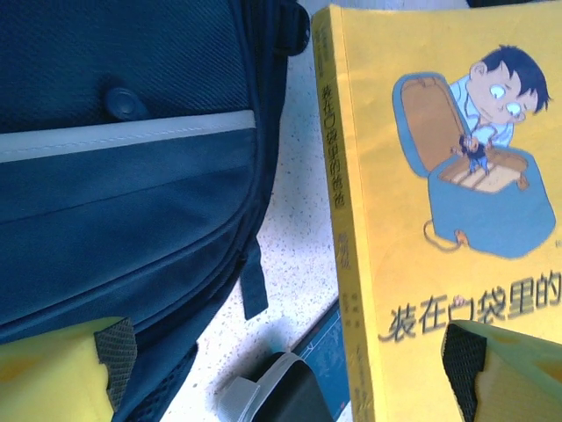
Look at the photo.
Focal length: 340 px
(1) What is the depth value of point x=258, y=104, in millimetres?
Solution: roughly 194 millimetres
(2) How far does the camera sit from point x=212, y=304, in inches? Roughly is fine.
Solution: roughly 8 inches
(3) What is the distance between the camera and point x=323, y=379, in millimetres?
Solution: roughly 364 millimetres
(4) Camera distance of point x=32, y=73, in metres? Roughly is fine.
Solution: roughly 0.11 metres
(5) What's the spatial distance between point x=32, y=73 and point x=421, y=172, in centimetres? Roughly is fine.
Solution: roughly 16 centimetres
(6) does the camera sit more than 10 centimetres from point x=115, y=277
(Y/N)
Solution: Y
